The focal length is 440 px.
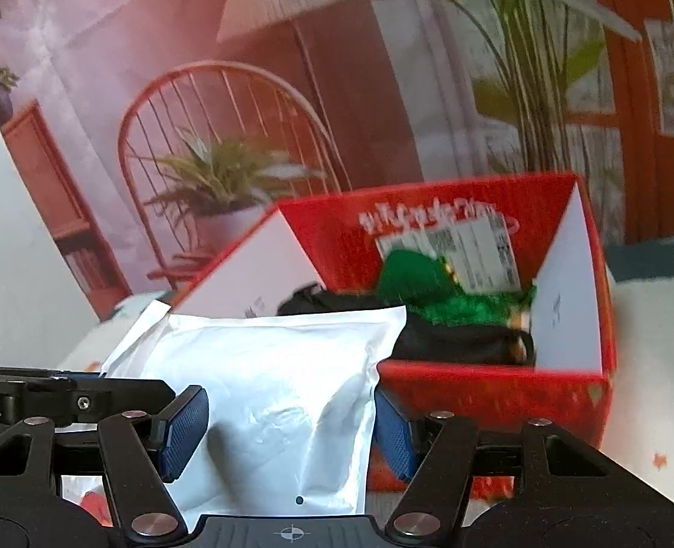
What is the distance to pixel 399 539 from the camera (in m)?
0.05

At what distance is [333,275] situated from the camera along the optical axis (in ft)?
1.58

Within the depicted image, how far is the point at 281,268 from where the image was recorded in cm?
44.7

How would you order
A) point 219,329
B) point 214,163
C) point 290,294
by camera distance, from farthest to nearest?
1. point 214,163
2. point 290,294
3. point 219,329

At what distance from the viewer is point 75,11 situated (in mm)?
567

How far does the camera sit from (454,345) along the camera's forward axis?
0.994 ft

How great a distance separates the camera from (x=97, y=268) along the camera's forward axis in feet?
2.95

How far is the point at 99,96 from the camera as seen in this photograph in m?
0.66

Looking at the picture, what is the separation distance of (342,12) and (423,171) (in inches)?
9.49

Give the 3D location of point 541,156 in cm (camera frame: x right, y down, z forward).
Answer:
(27.0, -15.3, 52.8)

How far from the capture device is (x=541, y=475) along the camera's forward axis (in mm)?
65

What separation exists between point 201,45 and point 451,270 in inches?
18.47

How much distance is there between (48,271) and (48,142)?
453 mm

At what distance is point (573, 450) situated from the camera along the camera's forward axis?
0.244 feet

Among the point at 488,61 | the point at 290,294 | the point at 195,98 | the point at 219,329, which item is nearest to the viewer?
the point at 219,329

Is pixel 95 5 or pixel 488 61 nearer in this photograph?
pixel 488 61

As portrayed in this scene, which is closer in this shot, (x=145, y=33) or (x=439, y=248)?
(x=439, y=248)

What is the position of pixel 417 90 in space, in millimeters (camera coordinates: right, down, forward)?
(108, -234, 533)

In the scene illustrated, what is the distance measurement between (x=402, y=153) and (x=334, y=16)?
0.678 feet

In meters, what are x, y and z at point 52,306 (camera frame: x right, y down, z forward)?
(-0.795, 0.088, 1.069)

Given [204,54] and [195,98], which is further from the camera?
[195,98]

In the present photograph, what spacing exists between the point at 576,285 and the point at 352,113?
41.4 cm

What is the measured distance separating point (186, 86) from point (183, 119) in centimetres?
5.5
